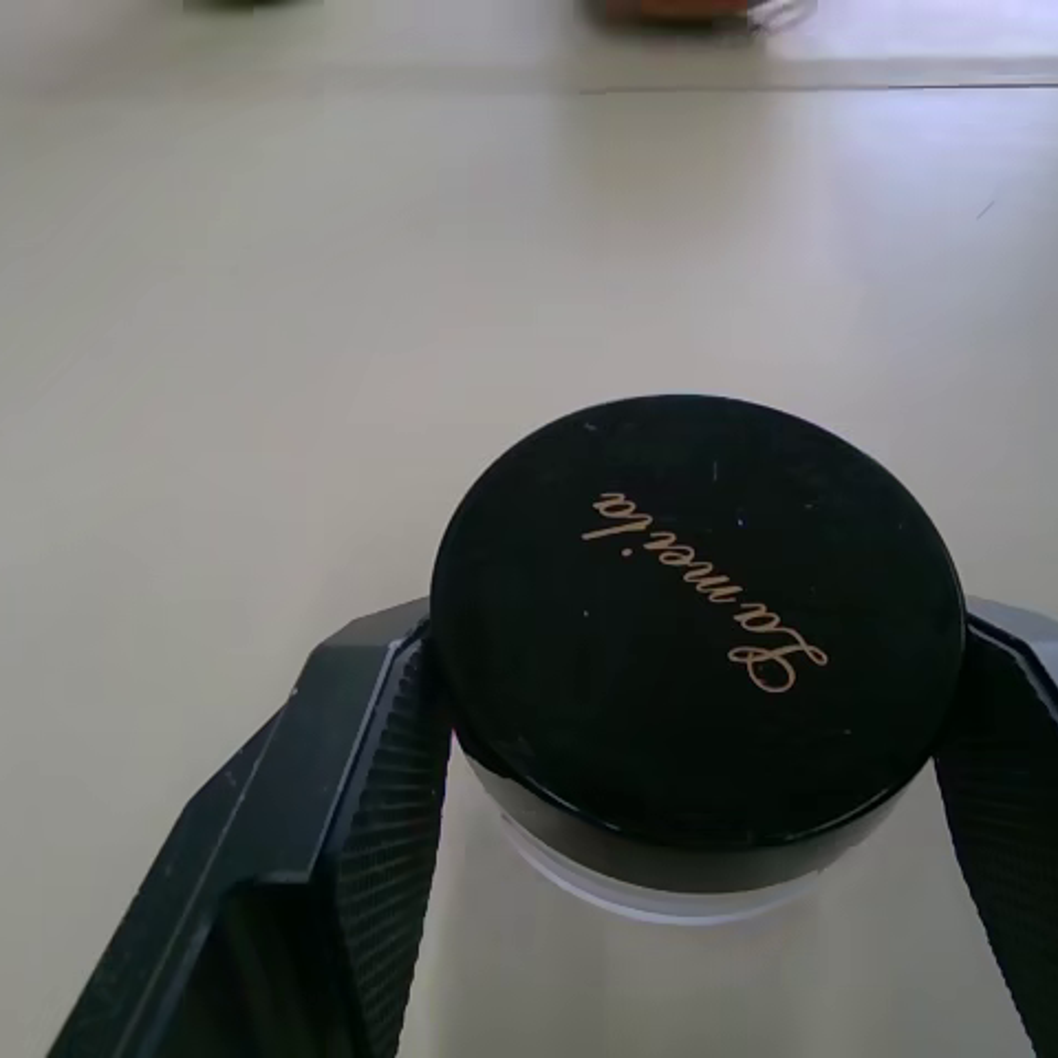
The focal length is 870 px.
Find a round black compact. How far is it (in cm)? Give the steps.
Location: (697, 607)
Edges: (435, 644), (962, 644)
Span in the image = 962 - 435 = 527 px
Actual span ≈ 4.7 cm
Distance = focal length * actual span / span in the image = 870 * 4.7 / 527 = 7.8 cm
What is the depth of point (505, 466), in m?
0.091
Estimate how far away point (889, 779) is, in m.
0.072
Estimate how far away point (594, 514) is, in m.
0.086
